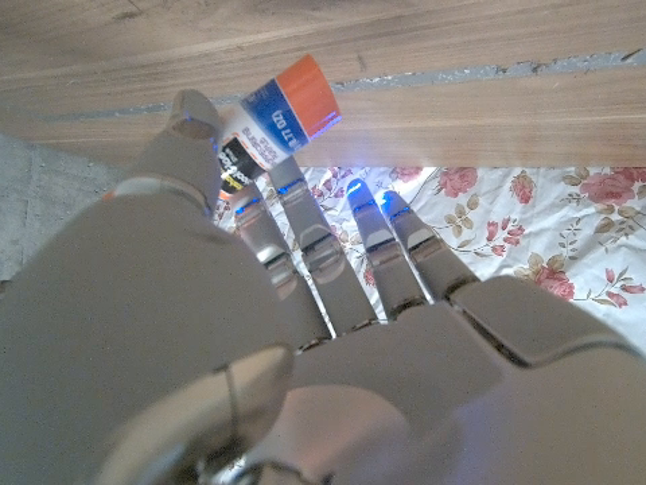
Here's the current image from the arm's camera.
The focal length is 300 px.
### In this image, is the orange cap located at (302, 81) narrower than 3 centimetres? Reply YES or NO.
YES

